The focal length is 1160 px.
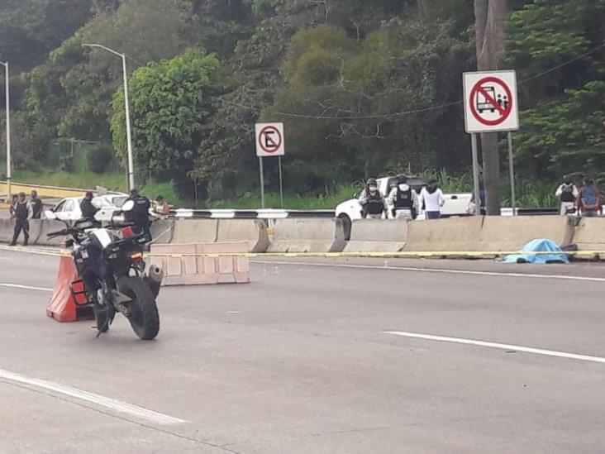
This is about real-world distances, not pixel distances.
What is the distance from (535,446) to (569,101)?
33.6 m

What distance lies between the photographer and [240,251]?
2052cm

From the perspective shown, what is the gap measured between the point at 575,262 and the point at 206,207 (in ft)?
127

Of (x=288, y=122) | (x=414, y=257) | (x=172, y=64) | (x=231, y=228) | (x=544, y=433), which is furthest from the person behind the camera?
(x=172, y=64)

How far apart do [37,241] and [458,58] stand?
17.9 metres

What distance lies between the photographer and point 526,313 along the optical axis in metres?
13.8

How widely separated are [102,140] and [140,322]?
64.9m

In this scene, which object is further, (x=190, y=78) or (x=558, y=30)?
(x=190, y=78)

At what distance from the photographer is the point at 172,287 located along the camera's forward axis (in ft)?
63.1

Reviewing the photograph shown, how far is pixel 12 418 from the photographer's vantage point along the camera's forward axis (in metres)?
8.48

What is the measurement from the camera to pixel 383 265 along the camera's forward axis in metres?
22.4

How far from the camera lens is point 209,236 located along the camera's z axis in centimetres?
2878

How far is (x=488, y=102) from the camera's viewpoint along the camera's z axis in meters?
22.4

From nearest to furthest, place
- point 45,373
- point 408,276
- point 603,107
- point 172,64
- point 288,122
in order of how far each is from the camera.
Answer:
point 45,373 → point 408,276 → point 603,107 → point 288,122 → point 172,64

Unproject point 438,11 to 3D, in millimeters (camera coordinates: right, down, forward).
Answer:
(5606, -8895, 47781)

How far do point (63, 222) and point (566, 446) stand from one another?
30.2 metres

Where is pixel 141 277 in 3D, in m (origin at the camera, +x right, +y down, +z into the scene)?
(-1.77, 0.55, 12.73)

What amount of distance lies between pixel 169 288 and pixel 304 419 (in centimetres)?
1113

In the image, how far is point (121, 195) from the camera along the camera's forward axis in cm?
4916

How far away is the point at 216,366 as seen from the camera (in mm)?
10641

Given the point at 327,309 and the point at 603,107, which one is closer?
the point at 327,309

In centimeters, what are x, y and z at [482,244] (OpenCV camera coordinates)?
(349, 34, 2247)

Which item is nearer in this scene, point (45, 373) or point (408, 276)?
point (45, 373)
